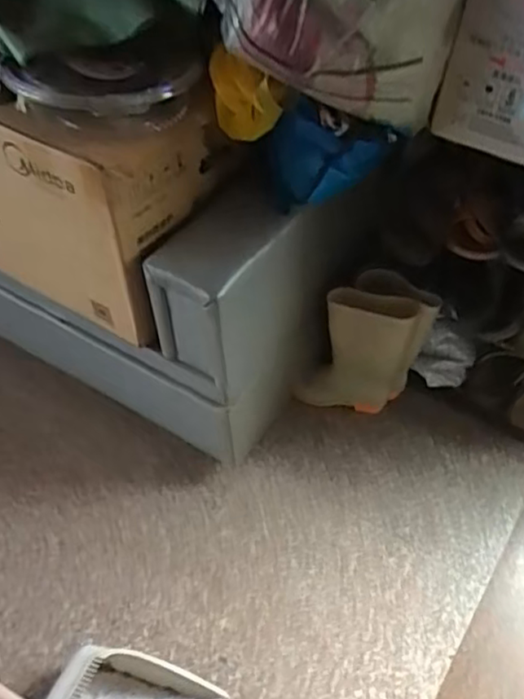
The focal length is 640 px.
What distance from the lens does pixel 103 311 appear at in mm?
1101

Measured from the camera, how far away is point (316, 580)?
1.133 meters

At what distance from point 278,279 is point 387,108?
0.315 meters

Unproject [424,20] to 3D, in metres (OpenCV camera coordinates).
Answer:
(0.197, -0.391, 0.783)

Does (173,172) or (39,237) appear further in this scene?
(39,237)

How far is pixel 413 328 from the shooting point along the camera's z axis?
117.1 cm

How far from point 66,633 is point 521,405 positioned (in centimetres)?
99.6

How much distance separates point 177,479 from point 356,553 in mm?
383

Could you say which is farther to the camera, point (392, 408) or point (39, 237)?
point (392, 408)

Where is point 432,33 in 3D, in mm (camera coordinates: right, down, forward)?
(213, -388, 806)

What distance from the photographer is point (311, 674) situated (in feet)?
3.361

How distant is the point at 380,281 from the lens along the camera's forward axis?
4.020 feet

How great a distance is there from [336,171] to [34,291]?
600 millimetres

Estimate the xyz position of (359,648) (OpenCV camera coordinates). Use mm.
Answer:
(167, 512, 1043)

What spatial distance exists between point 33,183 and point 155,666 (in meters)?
0.765

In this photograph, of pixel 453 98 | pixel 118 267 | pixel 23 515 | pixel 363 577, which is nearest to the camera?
pixel 453 98

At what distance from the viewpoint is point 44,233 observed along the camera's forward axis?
105.2 cm

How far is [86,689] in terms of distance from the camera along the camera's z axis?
1014 millimetres

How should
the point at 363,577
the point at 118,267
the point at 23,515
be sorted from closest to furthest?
1. the point at 118,267
2. the point at 363,577
3. the point at 23,515

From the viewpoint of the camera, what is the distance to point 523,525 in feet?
3.935

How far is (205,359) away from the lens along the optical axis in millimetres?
1041

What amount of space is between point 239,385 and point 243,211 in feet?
0.906
